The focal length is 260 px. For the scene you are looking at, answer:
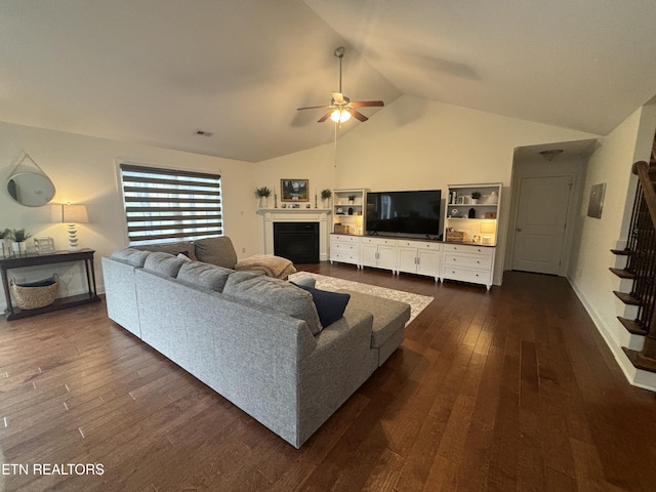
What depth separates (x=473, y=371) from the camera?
225 centimetres

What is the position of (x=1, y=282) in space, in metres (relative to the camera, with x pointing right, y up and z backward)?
(-4.27, -0.48, -3.43)

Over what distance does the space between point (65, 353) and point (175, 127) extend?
3352 millimetres

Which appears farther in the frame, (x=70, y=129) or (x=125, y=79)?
(x=70, y=129)

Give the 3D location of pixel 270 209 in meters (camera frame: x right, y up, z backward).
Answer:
(-1.41, 0.89, -6.39)

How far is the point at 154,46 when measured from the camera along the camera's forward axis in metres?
2.64

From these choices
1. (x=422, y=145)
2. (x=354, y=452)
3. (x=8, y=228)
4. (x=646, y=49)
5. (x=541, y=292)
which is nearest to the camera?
(x=354, y=452)

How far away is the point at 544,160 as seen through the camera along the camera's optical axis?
5.35 metres

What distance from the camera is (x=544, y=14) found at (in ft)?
5.94

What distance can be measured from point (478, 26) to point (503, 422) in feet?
9.84

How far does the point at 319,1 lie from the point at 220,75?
1.45 metres

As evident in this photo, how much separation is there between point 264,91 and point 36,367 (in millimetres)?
4010

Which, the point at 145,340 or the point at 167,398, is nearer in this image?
the point at 167,398

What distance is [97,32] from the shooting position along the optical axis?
7.80ft

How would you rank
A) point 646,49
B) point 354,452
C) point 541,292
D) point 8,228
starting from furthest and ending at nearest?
point 541,292
point 8,228
point 646,49
point 354,452

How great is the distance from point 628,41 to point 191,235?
20.7ft

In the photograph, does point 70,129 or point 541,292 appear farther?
point 541,292

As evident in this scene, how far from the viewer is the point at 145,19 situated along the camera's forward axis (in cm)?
238

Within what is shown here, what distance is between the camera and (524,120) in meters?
4.27

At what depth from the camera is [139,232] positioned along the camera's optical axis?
4734mm

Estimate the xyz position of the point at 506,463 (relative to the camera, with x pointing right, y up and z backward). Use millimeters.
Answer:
(977, -1189, -1433)

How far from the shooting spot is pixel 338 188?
6.62 metres

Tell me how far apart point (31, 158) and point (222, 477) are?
4708 millimetres
